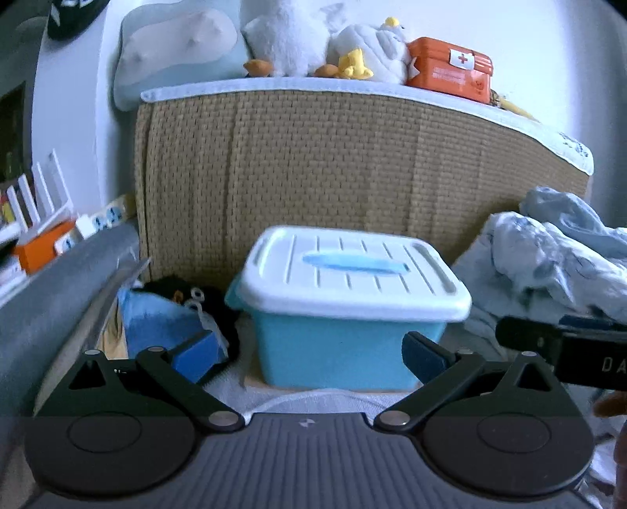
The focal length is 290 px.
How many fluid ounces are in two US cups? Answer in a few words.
16 fluid ounces.

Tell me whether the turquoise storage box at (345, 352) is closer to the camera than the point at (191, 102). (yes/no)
Yes

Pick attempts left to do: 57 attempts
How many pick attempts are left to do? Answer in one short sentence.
There are 57 attempts left to do.

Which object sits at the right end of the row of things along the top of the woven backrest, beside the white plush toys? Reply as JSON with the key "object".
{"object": "red first-aid box"}

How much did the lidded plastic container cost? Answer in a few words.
Can't tell from the photo.

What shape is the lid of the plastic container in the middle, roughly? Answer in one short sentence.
The lid is roughly a rectangle with rounded corners.

